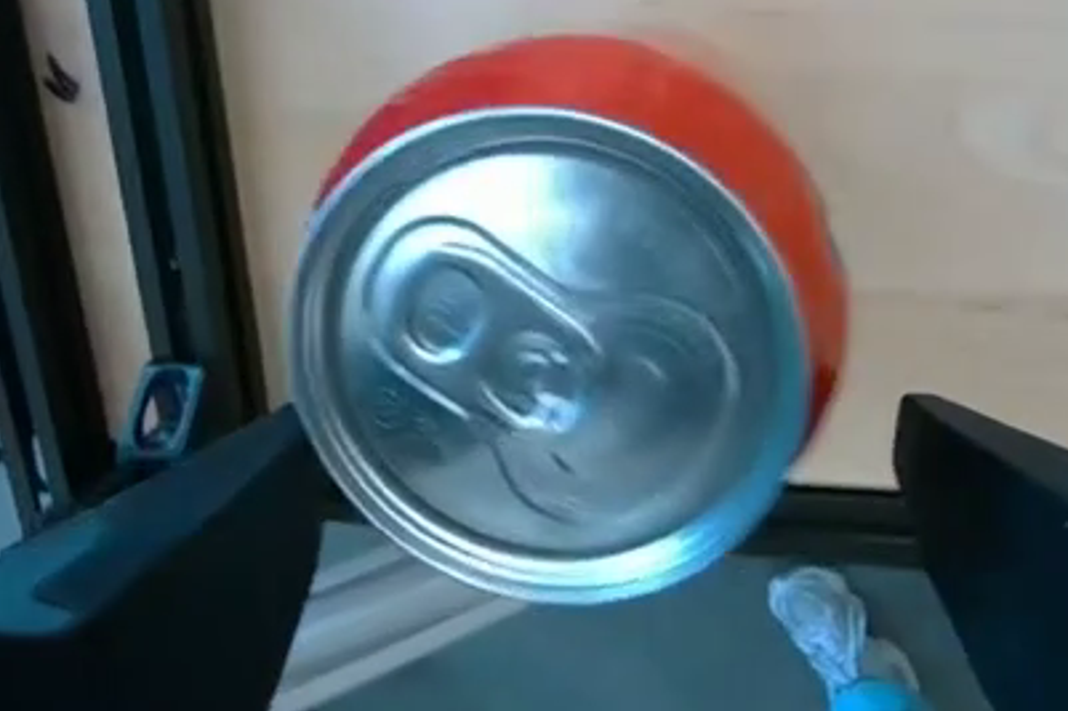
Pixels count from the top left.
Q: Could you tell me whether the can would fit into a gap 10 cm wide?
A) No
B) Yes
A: B
